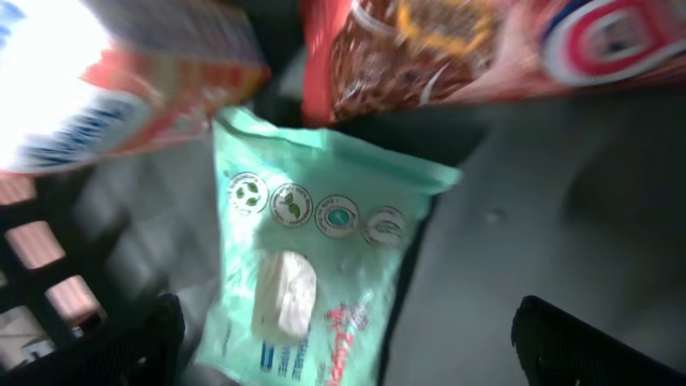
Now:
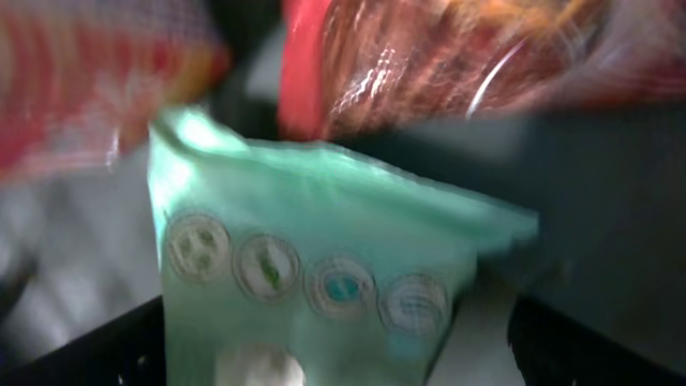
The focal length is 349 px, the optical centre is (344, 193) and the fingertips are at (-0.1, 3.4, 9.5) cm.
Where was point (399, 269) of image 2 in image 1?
[375, 204]
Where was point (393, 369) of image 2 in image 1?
[373, 268]
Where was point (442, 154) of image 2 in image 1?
[406, 133]
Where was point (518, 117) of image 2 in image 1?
[451, 108]
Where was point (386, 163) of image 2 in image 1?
[365, 141]
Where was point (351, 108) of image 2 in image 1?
[348, 103]
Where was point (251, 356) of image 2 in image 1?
[281, 260]
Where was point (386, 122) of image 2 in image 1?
[370, 111]
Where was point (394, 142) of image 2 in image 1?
[376, 124]
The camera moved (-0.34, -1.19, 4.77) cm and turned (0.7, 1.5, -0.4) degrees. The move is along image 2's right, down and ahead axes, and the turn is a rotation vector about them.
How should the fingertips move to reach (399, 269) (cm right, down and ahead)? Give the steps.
Match in image 1: (375, 204)
Lens distortion: small
Without the rotation = (375, 204) rotated by (-0.7, -1.5, 0.4) degrees = (366, 208)
Shift in y = 208 - 269 = -61 px
Pixels from centre = 208 - 193 = 15 px
Depth = (focal length * move down - pixels from centre * move ahead) / shift = (349 * (-1.19) - 15 * 4.77) / (-61) = (-415.31 - 71.55) / (-61) = -486.86 / (-61) = 8.0 cm
Right of the camera = (x - centre x) * depth / focal length = (399 - 344) * 8.0 / 349 = 1.3 cm
Down from the camera = (y - centre y) * depth / focal length = (269 - 193) * 8.0 / 349 = 1.7 cm
From the fingertips = (right, down, depth) - fingertips = (1.3, 1.7, 8.0) - (-0.1, 3.4, 9.5) = (1.4, -1.7, -1.5) cm
Is that point where the fingertips would close? no
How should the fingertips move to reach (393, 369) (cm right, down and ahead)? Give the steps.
Match in image 1: (373, 268)
Lens distortion: small
Without the rotation = (373, 268) rotated by (-0.7, -1.5, 0.4) degrees = (363, 273)
Shift in y = 273 - 369 = -96 px
Pixels from centre = 273 - 193 = 80 px
Depth = (focal length * move down - pixels from centre * move ahead) / shift = (349 * (-1.19) - 80 * 4.77) / (-96) = (-415.31 - 381.6) / (-96) = -796.91 / (-96) = 8.3 cm
Right of the camera = (x - centre x) * depth / focal length = (393 - 344) * 8.3 / 349 = 1.2 cm
Down from the camera = (y - centre y) * depth / focal length = (369 - 193) * 8.3 / 349 = 4.2 cm
From the fingertips = (right, down, depth) - fingertips = (1.2, 4.2, 8.3) - (-0.1, 3.4, 9.5) = (1.3, 0.8, -1.2) cm
Is that point where the fingertips would close? yes
